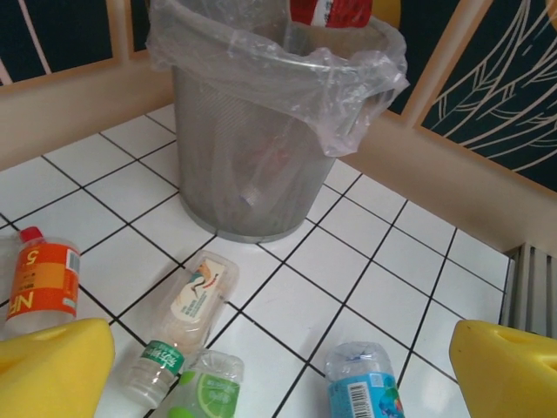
distance from camera to the bin liner located at (348,83)?
Answer:
~302 millimeters.
the depth at the point at (324,384)?
Answer:
~384 millimeters.
Please tell me the depth of the point at (117,383) as seen from the camera.
Answer:
~342 millimeters.
Give me the difference in range between the point at (155,45) and the point at (38,404), the first being farther.
Answer:
~290 millimeters.
